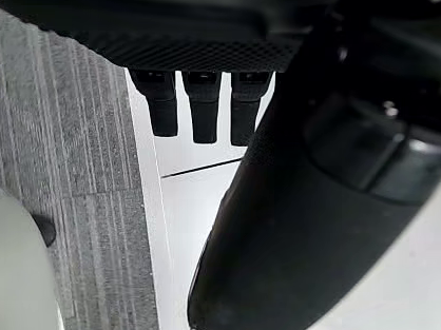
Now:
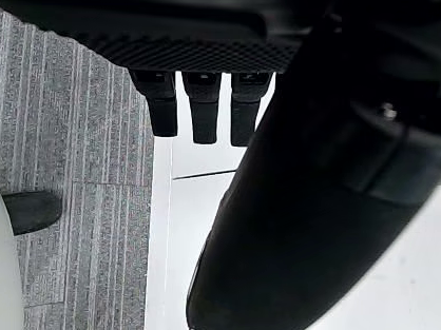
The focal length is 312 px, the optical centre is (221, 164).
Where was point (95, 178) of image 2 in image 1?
[83, 190]
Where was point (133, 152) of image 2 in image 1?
[116, 156]
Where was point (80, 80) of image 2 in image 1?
[46, 92]
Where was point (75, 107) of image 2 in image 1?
[47, 121]
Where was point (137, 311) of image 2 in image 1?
[150, 310]
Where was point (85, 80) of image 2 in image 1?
[52, 91]
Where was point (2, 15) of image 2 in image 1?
out of view
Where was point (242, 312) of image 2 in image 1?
on the gripper
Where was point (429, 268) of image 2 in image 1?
[420, 247]
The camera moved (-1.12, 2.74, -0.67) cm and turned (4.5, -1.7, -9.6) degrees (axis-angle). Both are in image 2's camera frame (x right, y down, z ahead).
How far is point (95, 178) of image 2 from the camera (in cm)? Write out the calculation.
In image 1: (83, 190)
Lens distortion: small
Without the rotation = (83, 190) rotated by (-4.5, 1.7, 9.6) degrees = (89, 192)
Shift in y = 192 - 178 = 14 px
Pixels from centre = 192 - 164 = 28 px
Depth = (focal length * move down - pixels from centre * move ahead) / shift = (312 * 2.74 - 28 * (-0.67)) / 14 = (854.88 - (-18.76)) / 14 = 873.64 / 14 = 62.4 cm
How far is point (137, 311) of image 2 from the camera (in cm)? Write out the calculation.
In image 1: (150, 310)
Lens distortion: small
Without the rotation = (150, 310) rotated by (-4.5, 1.7, 9.6) degrees = (131, 326)
Shift in y = 326 - 311 = 15 px
Pixels from centre = 326 - 164 = 162 px
Depth = (focal length * move down - pixels from centre * move ahead) / shift = (312 * 2.74 - 162 * (-0.67)) / 15 = (854.88 - (-108.54)) / 15 = 963.42 / 15 = 64.2 cm
